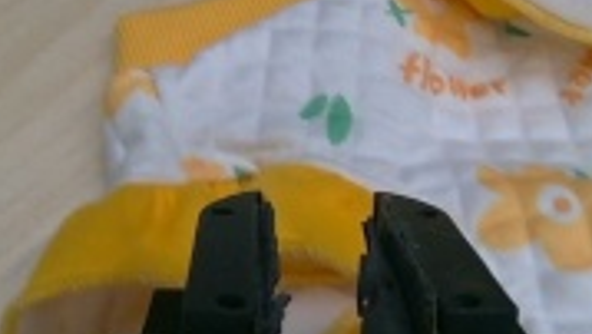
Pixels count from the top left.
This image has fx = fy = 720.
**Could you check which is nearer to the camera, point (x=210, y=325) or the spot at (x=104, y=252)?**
Point (x=210, y=325).

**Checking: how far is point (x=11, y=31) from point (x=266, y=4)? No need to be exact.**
7 cm.

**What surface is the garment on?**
It is on a pale beige surface that looks like light wood.

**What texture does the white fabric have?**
Quilted squares

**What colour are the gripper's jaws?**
The gripper's jaws are black.

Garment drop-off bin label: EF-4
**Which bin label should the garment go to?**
EF-4

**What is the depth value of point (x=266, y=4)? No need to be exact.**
19 cm.

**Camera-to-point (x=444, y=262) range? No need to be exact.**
9 cm.

